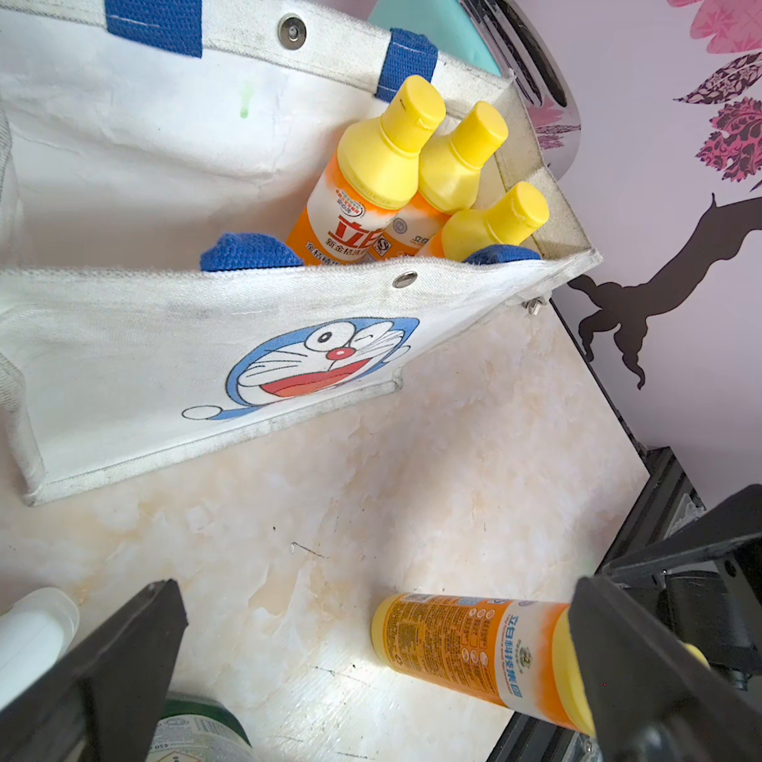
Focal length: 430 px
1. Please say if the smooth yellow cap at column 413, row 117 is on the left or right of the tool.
Right
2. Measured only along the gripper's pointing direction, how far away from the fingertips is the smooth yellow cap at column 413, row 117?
About 19.5 centimetres
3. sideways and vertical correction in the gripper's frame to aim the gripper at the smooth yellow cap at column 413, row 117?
Right 2.2 centimetres, up 9.6 centimetres
